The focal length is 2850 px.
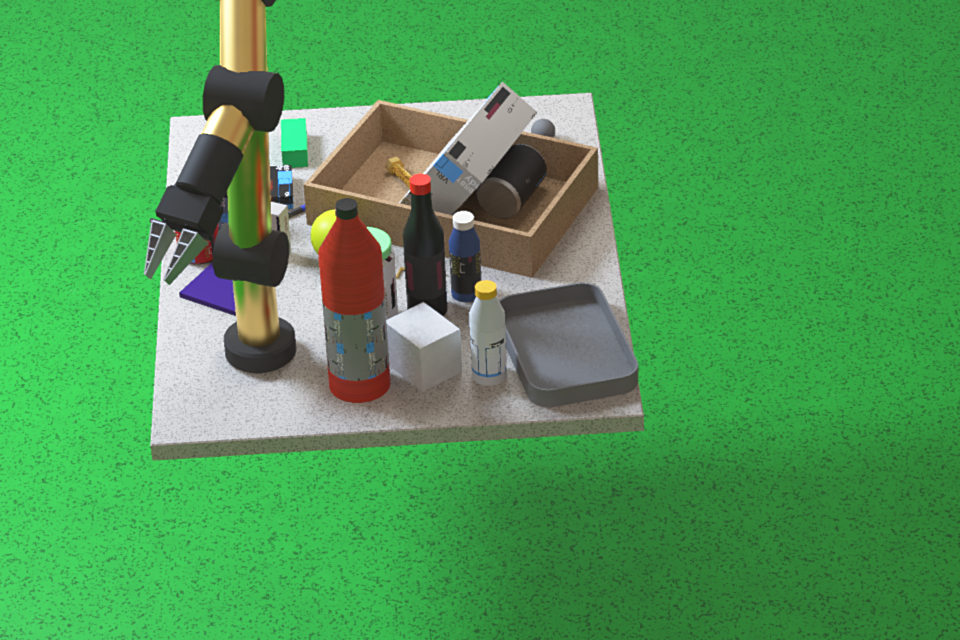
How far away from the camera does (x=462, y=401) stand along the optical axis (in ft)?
13.27

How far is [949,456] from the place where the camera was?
5.03 m

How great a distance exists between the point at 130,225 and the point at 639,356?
110.2 cm

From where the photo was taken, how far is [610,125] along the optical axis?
593.3 cm

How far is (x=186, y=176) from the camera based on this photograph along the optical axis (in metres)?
3.73

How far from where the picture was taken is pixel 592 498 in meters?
4.97

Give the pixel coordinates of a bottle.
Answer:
[487, 336]

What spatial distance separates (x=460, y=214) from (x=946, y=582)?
3.814 ft

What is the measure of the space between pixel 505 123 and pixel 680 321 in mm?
1126

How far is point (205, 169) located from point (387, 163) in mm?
808

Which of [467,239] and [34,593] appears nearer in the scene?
[467,239]

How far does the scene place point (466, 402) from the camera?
404.1 centimetres

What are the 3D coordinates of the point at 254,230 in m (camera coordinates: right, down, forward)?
(-0.316, -0.125, 3.996)

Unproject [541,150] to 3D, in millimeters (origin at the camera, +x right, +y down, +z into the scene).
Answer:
(96, -265, 4461)

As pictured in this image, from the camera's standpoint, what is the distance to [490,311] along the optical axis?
400.1cm

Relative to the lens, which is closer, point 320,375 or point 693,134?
point 320,375

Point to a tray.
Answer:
(568,345)

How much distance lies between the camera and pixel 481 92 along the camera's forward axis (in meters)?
6.05

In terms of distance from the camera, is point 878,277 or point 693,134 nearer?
point 878,277
